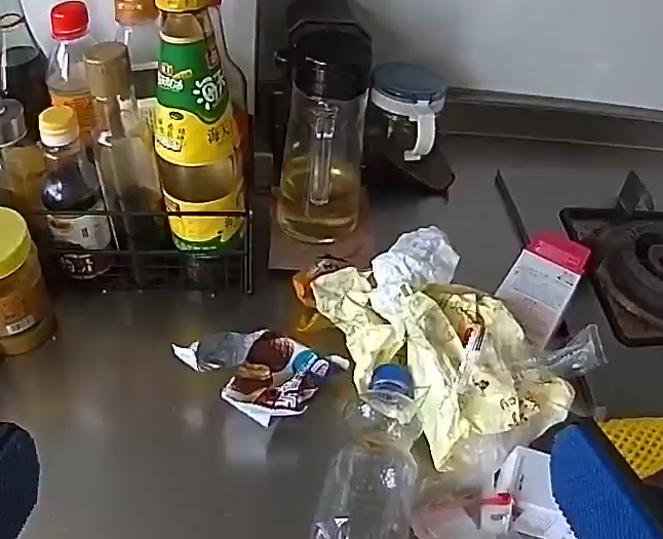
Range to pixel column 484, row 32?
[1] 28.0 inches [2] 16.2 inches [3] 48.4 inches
1
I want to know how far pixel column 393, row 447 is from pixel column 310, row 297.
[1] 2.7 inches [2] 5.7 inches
2
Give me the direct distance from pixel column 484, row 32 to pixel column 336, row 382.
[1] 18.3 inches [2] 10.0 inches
1
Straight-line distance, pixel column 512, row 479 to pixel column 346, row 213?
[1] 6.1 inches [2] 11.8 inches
2
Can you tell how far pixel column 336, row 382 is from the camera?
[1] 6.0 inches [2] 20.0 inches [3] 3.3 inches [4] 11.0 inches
2
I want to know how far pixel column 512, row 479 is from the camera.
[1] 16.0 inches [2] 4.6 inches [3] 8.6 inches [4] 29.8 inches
1
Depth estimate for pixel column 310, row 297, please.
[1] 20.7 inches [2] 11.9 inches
1
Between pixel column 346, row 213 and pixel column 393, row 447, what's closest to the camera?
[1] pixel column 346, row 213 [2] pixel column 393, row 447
2
